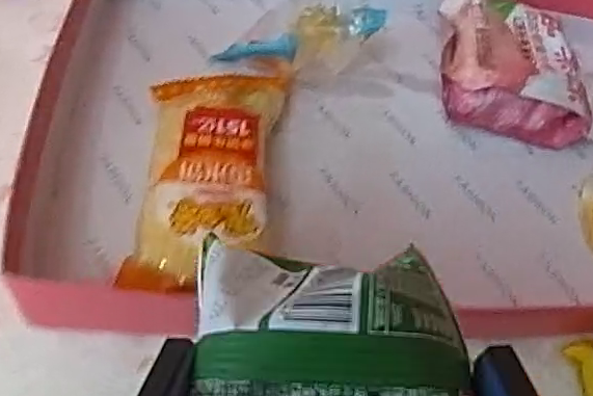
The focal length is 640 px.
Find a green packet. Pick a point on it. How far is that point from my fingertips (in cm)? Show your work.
Where the fingertips would meet: at (333, 357), depth: about 13.1 cm
Green packet: at (328, 375), depth: about 10.3 cm
Forward = object depth - fingertip depth = 10.3 - 13.1 = -2.8 cm
Right of the fingertips: about -0.1 cm
Down from the fingertips: about -0.4 cm
Total distance = sqrt(forward^2 + right^2 + down^2) = sqrt((-2.8)^2 + (-0.1)^2 + (-0.4)^2) = 2.8 cm
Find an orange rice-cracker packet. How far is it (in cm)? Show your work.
Pixel: (207, 174)
Edges: (150, 173), (265, 194)
Apparent size = sqrt((265 - 150)^2 + (194 - 173)^2) = 117 px
Real size: about 3.7 cm
Depth = focal length * real size / apparent size = 640 * 3.7 / 117 = 20.2 cm
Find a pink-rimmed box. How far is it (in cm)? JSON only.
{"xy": [369, 169], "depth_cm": 24.0}
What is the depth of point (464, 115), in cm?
25.6
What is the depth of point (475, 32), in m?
0.254
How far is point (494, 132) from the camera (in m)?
0.263
